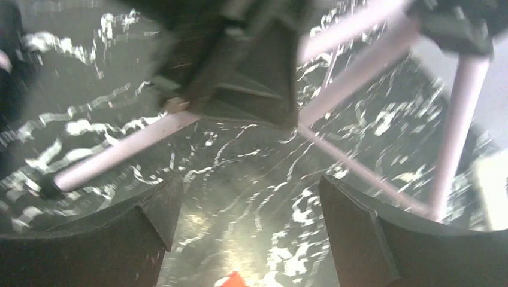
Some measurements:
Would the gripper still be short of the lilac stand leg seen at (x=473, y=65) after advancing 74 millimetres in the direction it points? No
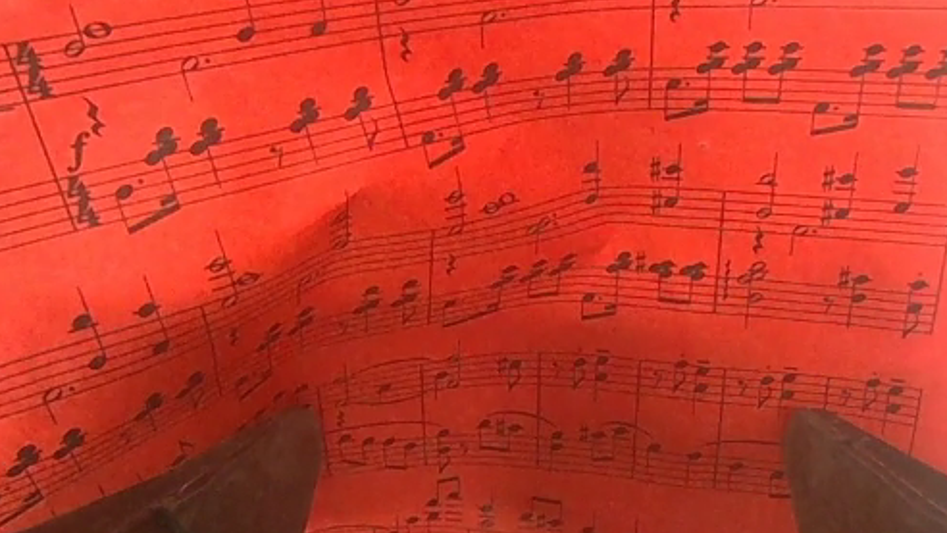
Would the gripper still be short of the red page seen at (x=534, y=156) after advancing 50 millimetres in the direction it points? No
